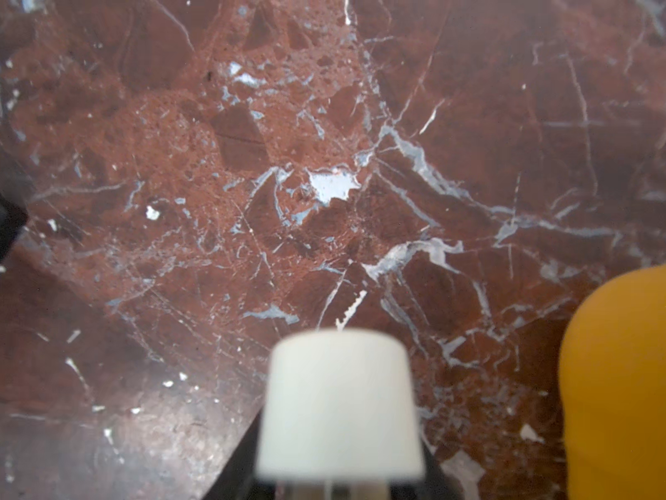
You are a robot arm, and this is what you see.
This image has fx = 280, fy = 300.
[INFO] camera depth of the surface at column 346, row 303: 115 mm
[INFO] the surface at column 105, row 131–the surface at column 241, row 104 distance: 62 mm
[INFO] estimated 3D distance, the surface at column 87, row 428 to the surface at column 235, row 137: 123 mm
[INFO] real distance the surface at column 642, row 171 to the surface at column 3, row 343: 277 mm
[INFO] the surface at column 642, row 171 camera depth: 127 mm
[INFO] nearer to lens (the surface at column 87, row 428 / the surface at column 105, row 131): the surface at column 87, row 428
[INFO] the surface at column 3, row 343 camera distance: 109 mm
